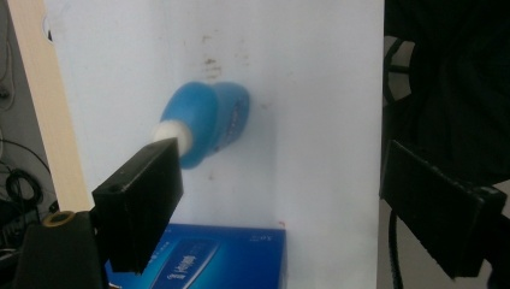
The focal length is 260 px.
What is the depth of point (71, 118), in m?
0.45
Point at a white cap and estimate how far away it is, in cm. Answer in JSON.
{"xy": [171, 129], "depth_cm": 21.5}
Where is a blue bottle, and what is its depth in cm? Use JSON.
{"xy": [205, 117], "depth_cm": 23.6}
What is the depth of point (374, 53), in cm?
34.4
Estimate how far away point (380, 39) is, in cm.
33.9
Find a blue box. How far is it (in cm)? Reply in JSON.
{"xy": [207, 257], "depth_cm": 36.2}
